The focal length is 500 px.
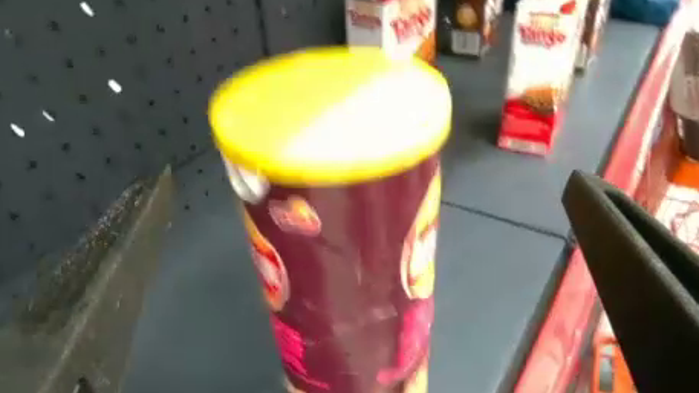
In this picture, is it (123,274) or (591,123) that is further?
(591,123)

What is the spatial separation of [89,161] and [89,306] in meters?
0.314

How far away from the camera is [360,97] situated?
0.575 ft

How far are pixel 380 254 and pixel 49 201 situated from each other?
0.280 metres

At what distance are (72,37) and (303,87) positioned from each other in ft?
0.696

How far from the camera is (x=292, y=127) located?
0.535 feet

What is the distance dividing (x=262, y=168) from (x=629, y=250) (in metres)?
0.097

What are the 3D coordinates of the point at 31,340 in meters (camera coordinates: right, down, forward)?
(-0.048, 0.021, 0.072)

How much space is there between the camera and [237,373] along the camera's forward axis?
30.6 cm

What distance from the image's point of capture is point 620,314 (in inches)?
4.03

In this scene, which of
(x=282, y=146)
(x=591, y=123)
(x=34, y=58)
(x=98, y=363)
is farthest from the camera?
(x=591, y=123)

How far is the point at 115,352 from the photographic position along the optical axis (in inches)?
3.41

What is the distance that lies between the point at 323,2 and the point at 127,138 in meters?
0.250

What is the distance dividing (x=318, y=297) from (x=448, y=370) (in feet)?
0.572

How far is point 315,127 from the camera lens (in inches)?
6.38

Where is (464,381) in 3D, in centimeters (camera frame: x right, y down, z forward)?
(7.0, 11.3, 30.5)

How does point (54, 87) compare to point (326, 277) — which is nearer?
point (326, 277)

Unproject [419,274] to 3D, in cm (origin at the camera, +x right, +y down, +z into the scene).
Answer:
(2.5, 2.8, 18.1)

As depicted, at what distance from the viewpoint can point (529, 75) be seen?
0.492m

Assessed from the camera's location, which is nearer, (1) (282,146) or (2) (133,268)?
(2) (133,268)

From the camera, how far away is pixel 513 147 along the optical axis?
53.7cm

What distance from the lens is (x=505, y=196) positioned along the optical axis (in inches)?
18.21

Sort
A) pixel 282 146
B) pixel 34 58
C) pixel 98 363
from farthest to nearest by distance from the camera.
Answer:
pixel 34 58, pixel 282 146, pixel 98 363
